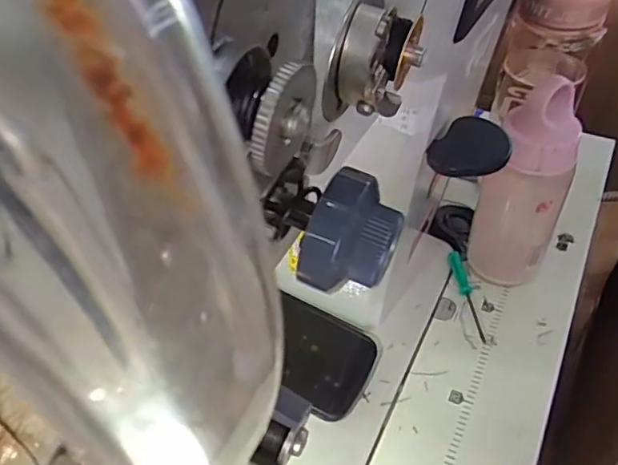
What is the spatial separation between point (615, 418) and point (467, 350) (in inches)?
25.38

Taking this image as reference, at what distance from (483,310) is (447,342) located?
0.050 meters

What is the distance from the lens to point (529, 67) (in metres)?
0.581

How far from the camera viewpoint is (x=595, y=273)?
2.584 feet

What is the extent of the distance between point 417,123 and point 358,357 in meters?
0.219

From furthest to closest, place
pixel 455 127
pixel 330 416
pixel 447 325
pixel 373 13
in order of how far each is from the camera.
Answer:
pixel 447 325
pixel 330 416
pixel 455 127
pixel 373 13

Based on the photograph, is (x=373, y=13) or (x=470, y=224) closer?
(x=373, y=13)

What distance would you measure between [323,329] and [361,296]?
0.160 ft

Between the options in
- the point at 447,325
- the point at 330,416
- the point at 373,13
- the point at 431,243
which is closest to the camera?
the point at 373,13

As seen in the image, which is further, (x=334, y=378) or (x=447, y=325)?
(x=447, y=325)

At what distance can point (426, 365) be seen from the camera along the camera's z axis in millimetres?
487

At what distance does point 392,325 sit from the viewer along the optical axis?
51.0cm

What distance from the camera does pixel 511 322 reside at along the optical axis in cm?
51.1

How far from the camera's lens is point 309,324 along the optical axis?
0.494m

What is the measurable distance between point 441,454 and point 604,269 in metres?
0.468

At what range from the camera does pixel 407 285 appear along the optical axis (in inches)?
21.30

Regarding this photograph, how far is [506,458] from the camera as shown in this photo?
1.426 ft

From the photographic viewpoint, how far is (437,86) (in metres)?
0.318

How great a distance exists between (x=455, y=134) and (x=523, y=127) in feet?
0.298

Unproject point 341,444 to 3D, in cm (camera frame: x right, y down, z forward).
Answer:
(2.5, 16.4, 44.5)

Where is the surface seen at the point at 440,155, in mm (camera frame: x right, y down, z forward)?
(82, -48, 357)

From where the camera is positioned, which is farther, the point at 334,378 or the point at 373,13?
the point at 334,378

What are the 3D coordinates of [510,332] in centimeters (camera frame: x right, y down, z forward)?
(17.8, 8.8, 50.6)
